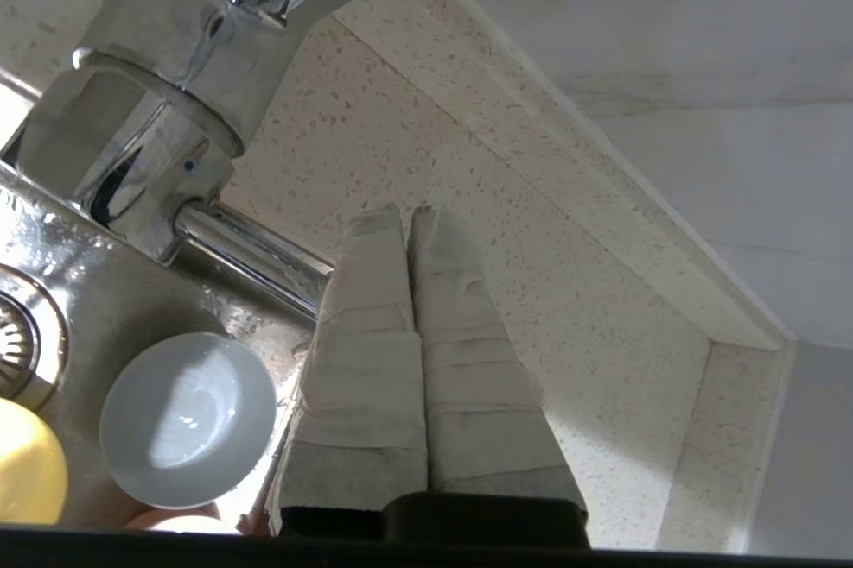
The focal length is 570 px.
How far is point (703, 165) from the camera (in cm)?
23.5
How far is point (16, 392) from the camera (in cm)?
34.7
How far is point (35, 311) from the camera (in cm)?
35.4
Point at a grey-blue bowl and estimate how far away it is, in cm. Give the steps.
Location: (187, 417)
Opposite edges: (129, 362), (244, 477)
Size in pixels = sqrt((244 - 129)^2 + (477 - 362)^2) = 163 px
Actual size: about 11.5 cm
Distance = focal length * actual size / size in pixels = 570 * 11.5 / 163 = 40.2 cm
